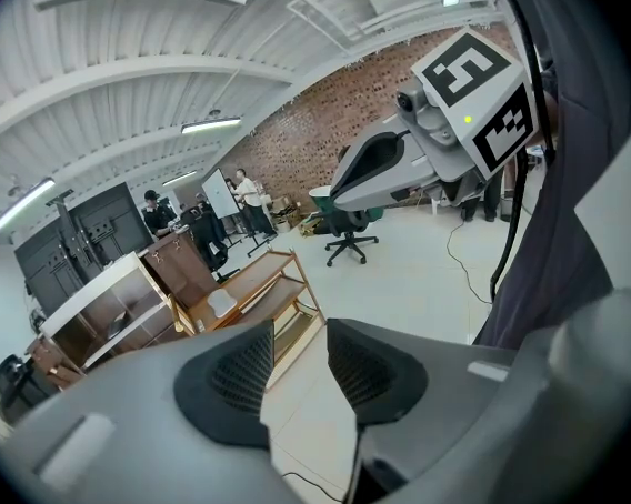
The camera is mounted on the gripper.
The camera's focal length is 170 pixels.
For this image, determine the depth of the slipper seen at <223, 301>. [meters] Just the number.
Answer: 0.74
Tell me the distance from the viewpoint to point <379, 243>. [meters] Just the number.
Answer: 1.95
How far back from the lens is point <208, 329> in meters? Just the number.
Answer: 0.62
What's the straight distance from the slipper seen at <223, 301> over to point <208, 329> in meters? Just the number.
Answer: 0.16
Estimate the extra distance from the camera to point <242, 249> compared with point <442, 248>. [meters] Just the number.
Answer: 1.93
